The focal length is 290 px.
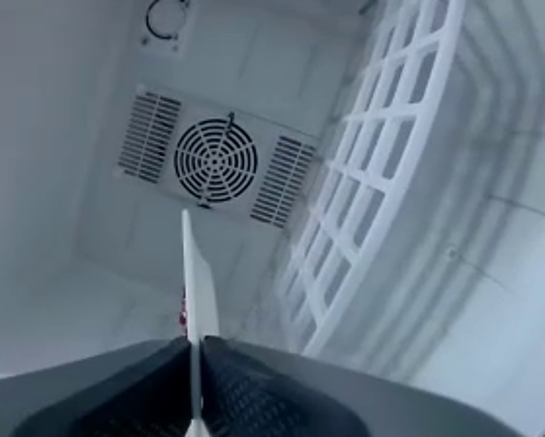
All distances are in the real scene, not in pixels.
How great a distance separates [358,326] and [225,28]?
34.9cm

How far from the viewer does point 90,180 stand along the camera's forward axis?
0.276 meters

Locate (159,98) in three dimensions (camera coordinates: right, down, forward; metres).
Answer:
(-0.107, -0.118, 0.259)

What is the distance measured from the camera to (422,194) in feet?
1.000

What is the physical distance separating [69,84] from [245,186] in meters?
0.187

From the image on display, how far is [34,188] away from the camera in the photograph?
0.201 metres

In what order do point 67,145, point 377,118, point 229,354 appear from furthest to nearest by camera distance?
point 67,145 > point 377,118 > point 229,354

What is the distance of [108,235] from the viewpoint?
293 mm

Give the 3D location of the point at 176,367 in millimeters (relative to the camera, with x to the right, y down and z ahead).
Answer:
(-31, 52, 93)

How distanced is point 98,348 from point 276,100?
277 millimetres

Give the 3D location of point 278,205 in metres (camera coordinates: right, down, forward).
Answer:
(0.006, -0.012, 0.298)

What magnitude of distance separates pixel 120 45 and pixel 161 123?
0.298 feet

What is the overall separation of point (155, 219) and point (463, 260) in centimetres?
30.6

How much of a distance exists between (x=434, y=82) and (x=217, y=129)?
200 millimetres

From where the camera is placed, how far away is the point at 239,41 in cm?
24.9

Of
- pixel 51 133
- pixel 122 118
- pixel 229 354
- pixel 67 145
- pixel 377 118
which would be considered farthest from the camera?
pixel 122 118

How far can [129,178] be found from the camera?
10.98 inches

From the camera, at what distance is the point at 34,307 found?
0.209m

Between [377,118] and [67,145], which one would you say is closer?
[377,118]

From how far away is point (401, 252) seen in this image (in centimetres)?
32.1

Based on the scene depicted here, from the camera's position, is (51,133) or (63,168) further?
(63,168)

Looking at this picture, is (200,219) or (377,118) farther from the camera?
(200,219)

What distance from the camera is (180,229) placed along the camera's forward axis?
0.969 ft
